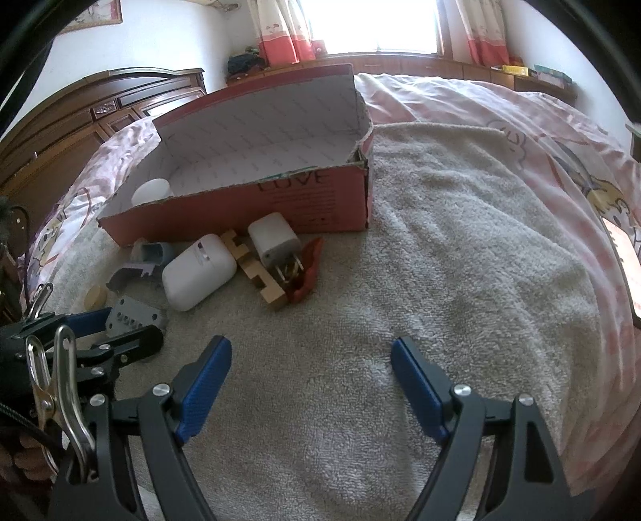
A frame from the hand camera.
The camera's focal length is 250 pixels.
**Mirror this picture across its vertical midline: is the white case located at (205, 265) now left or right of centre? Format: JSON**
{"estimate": "right"}

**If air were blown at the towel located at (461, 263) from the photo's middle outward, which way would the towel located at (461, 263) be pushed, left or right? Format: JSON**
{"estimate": "right"}

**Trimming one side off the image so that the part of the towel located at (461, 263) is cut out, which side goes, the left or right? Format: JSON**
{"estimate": "right"}

